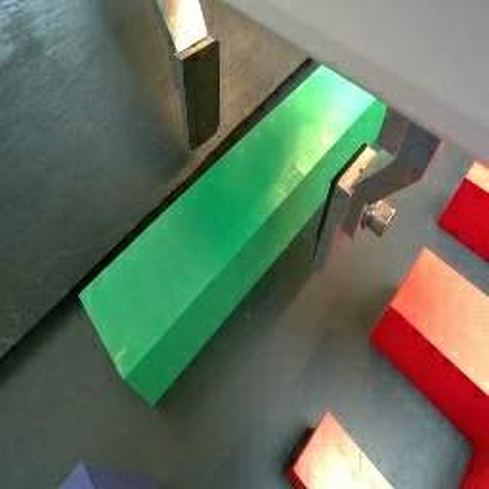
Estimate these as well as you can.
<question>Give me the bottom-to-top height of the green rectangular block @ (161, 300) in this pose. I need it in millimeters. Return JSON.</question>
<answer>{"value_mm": 37}</answer>
